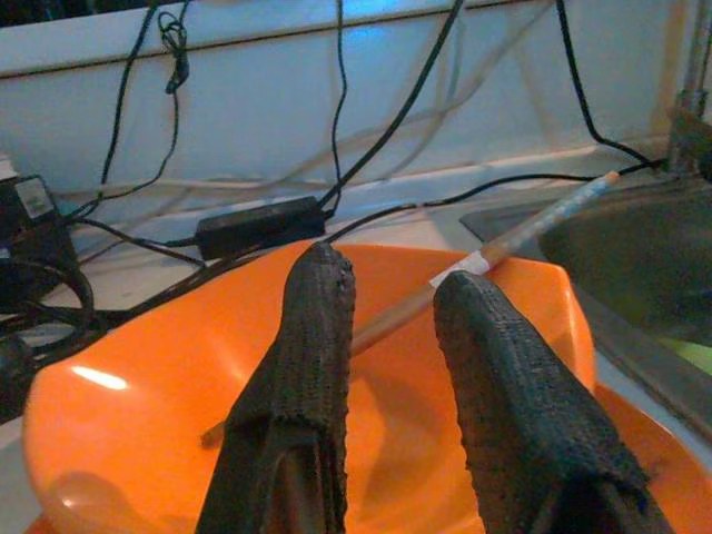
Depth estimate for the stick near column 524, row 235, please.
about 0.214 meters
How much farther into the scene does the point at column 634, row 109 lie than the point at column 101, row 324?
about 0.174 meters
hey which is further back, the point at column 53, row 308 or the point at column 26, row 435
the point at column 53, row 308
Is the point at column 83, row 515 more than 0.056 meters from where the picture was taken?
yes
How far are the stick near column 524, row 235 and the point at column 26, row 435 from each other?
about 0.211 meters
